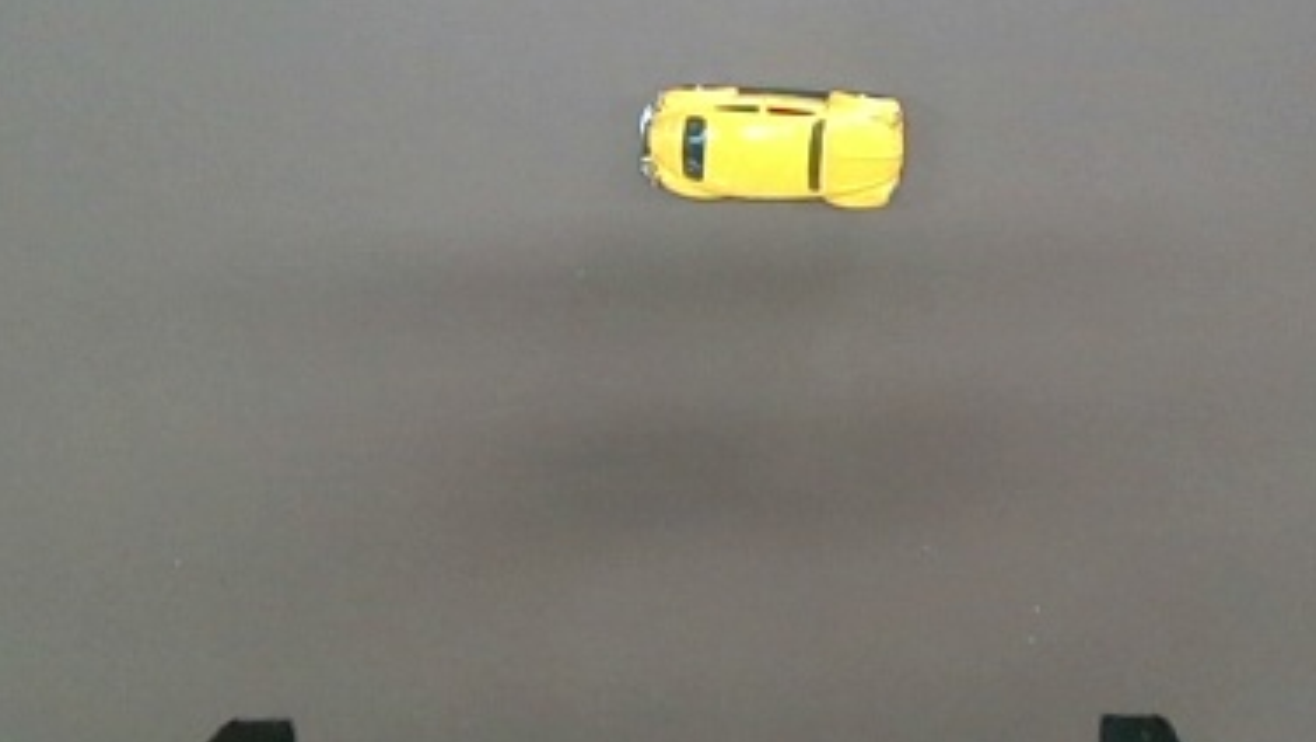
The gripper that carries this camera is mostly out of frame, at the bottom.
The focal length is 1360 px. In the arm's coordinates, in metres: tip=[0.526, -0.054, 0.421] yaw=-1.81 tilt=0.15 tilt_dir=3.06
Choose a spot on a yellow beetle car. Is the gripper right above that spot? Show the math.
Yellow beetle car: pixel (719, 141)
Where the gripper would land: (738, 150)
Gap right in the picture ≈ -0.007 m
Gap up in the picture ≈ 0.003 m
Picture right, in the arm's axes = (cos(yaw), sin(yaw)) = (cos(-1.81), sin(-1.81)) = (-0.237, -0.972)
Picture up, in the arm's axes = (-sin(yaw), cos(yaw)) = (0.972, -0.237)
Move = gap right · picture right + gap up · picture up = -0.007 · (-0.237, -0.972) + 0.003 · (0.972, -0.237) = (0.005, 0.006) m
Goal = tip + move = (0.526, -0.054) + (0.005, 0.006) = (0.531, -0.048) m
Length of the move = √(0.005² + 0.006²) = 0.008 m
Lined up (within 0.02 m)? 0.008 < 0.02, so yes
